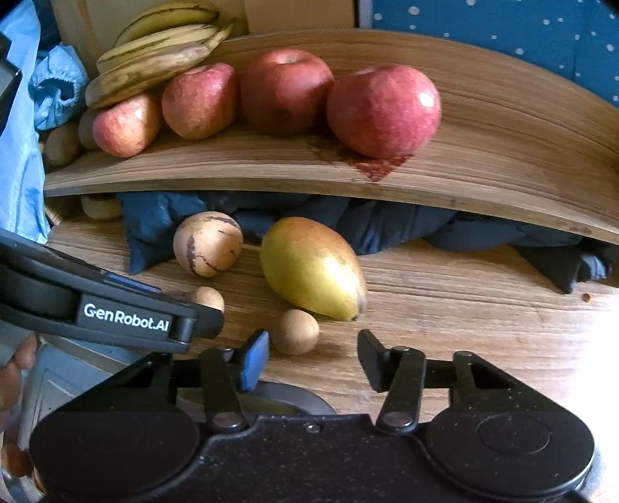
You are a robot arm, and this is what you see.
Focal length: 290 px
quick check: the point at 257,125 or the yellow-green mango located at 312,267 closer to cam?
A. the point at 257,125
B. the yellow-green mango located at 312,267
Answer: B.
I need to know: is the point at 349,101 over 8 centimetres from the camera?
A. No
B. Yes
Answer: B.
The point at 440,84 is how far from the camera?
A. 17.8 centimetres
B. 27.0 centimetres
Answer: A.
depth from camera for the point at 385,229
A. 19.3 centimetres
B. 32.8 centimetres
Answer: A.
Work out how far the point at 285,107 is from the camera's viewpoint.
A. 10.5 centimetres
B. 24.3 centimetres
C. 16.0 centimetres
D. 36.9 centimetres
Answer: C.
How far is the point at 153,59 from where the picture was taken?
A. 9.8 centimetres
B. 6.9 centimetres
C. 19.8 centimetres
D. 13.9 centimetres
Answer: D.
